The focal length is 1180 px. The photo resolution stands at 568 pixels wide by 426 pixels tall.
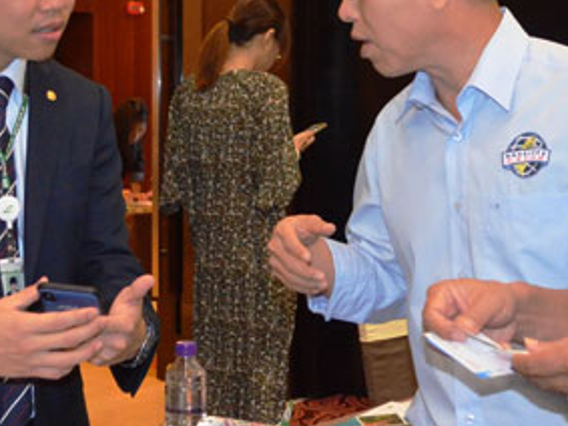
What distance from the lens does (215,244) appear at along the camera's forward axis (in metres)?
5.52

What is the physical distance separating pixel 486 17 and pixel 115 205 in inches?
32.7

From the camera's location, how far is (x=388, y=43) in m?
2.07

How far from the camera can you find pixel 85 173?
2287 millimetres

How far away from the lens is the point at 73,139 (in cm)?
227

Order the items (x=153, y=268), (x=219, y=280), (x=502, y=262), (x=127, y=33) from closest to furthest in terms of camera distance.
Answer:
(x=502, y=262), (x=219, y=280), (x=153, y=268), (x=127, y=33)

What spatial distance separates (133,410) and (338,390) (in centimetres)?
109

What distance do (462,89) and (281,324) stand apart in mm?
3561

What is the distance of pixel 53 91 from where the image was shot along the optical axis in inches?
89.9

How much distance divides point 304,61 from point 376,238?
13.6 feet

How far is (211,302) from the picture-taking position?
18.3 feet

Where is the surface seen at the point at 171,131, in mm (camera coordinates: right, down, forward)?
(-525, -384, 5618)

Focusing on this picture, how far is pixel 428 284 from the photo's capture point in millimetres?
2027

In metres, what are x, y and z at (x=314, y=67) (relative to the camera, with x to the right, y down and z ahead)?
(0.16, -0.78, 6.31)

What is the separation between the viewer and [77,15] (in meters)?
12.1

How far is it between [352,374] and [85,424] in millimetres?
4250

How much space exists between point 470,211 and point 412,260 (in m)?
0.16

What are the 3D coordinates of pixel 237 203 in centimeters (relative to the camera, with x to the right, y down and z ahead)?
(-21, -4, 543)

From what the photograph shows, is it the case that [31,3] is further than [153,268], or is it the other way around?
[153,268]

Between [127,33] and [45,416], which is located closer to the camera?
[45,416]

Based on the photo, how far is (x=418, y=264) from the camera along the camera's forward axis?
6.72 ft

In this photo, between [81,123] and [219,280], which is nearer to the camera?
[81,123]

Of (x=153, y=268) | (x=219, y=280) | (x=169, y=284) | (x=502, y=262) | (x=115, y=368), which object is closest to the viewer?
(x=502, y=262)
